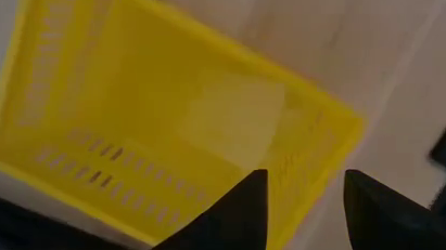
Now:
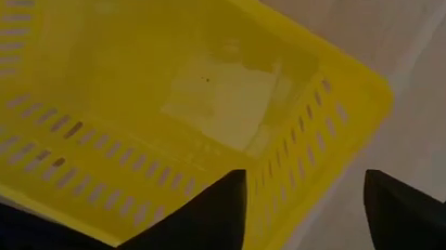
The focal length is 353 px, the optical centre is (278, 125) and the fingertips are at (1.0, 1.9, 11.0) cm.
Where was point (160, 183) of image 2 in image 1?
[187, 195]
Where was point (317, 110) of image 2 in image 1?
[306, 138]
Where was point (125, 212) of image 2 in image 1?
[160, 218]
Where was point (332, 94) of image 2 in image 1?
[319, 125]
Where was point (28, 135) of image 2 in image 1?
[81, 159]
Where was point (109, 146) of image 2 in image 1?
[141, 167]
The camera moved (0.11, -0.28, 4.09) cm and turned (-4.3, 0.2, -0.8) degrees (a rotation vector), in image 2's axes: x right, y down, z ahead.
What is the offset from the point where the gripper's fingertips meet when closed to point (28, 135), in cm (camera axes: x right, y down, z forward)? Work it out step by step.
Same point in image 1: (81, 159)
Lens distortion: small
Corrected for the turn = (81, 159) rotated by (4.3, -0.2, 0.8) degrees = (80, 130)
Shift in x = 80 - 28 = 52 px
Pixels from centre = 80 - 278 = -198 px
Depth = (focal length * move right - pixels from centre * move ahead) / shift = (353 * 0.11 - (-198) * 4.09) / 52 = (38.83 - (-809.82)) / 52 = 848.65 / 52 = 16.3 cm
Right of the camera ~ -11.7 cm
Down from the camera ~ 0.5 cm
Offset = (right, down, depth) - fingertips = (-11.7, 0.5, 16.3) - (1.0, 1.9, 11.0) = (-12.7, -1.4, 5.3) cm
Between the fingers? no
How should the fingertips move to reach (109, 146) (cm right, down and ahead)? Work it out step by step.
Same point in image 1: (141, 167)
Lens distortion: small
Corrected for the turn = (141, 167) rotated by (4.3, -0.2, 0.8) degrees = (140, 138)
Shift in x = 140 - 109 = 31 px
Pixels from centre = 140 - 278 = -138 px
Depth = (focal length * move right - pixels from centre * move ahead) / shift = (353 * 0.11 - (-138) * 4.09) / 31 = (38.83 - (-564.42)) / 31 = 603.25 / 31 = 19.5 cm
Right of the camera = (x - centre x) * depth / focal length = (109 - 278) * 19.5 / 353 = -9.3 cm
Down from the camera = (y - centre y) * depth / focal length = (146 - 125) * 19.5 / 353 = 1.2 cm
Offset = (right, down, depth) - fingertips = (-9.3, 1.2, 19.5) - (1.0, 1.9, 11.0) = (-10.3, -0.7, 8.5) cm
Between the fingers? no
